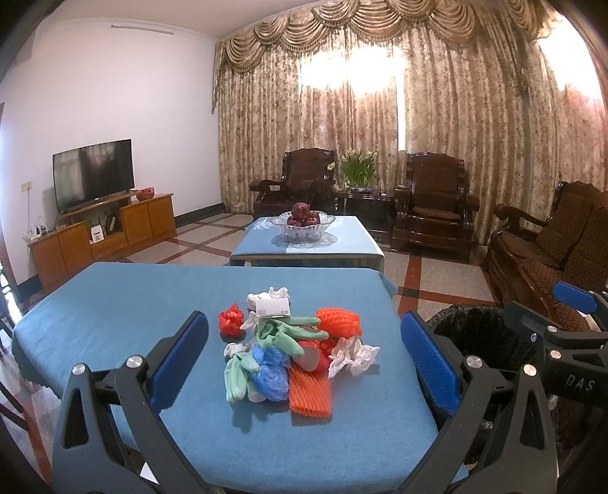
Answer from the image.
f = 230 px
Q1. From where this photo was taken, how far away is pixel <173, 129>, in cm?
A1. 284.0

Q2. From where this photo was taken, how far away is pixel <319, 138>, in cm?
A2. 289.4

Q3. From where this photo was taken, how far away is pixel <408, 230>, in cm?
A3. 203.0

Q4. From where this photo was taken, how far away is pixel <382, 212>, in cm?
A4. 234.1

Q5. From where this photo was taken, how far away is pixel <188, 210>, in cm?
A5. 346.4

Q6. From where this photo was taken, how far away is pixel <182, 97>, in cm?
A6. 279.9

